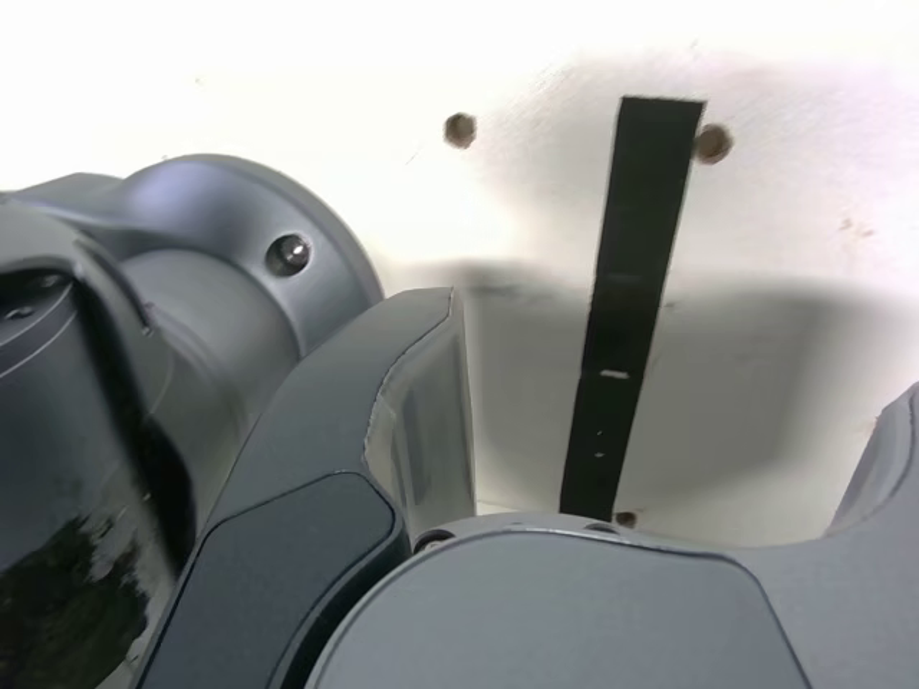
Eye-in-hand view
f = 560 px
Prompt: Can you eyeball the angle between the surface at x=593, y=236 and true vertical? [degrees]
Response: 90

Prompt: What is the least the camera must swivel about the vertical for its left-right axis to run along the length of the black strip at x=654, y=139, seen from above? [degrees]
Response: 89

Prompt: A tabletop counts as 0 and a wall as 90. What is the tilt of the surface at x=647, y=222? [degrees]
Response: 0

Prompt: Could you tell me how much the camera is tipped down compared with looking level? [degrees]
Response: 56

